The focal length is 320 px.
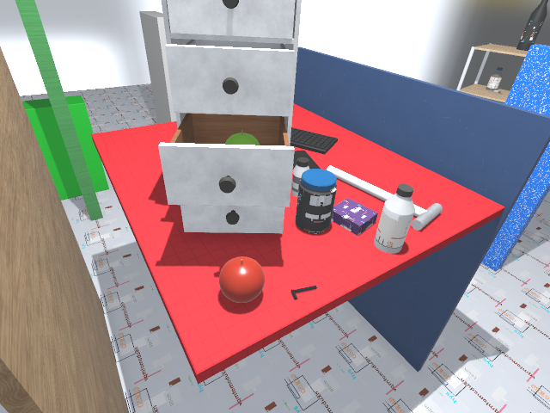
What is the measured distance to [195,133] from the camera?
28.97 inches

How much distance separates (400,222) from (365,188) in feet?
0.817

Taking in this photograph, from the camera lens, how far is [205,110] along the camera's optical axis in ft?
1.953

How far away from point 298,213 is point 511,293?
1.593m

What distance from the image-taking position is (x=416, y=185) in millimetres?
939

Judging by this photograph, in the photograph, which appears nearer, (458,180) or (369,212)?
(369,212)

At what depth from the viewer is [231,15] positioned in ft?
1.816

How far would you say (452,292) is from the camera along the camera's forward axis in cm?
107.8

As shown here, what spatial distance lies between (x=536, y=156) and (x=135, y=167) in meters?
1.051

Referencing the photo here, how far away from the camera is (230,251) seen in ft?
2.203

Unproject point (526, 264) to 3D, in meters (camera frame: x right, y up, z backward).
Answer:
(1.465, -0.338, -1.883)

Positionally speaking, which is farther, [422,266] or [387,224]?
[422,266]

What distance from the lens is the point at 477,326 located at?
1.514m

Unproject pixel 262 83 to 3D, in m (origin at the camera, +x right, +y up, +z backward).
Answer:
(-0.022, 0.218, -0.572)

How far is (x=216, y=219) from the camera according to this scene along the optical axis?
0.685 m

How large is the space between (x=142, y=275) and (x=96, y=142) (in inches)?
32.76
